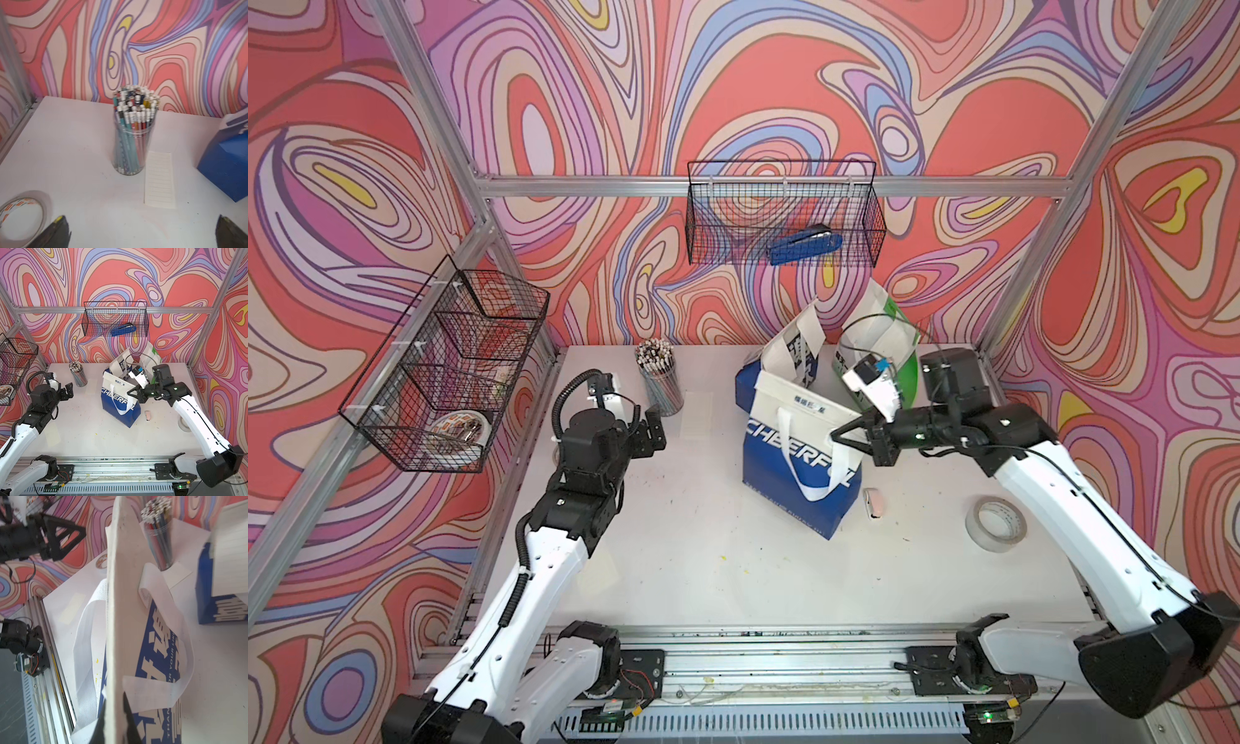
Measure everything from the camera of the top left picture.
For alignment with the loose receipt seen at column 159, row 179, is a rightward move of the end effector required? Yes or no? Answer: Yes.
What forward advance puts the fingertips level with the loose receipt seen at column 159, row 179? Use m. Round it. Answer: 0.25 m ahead.
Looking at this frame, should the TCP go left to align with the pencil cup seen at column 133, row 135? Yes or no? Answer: Yes.
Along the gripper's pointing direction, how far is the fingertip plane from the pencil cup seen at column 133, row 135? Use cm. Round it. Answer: Close to 20 cm.
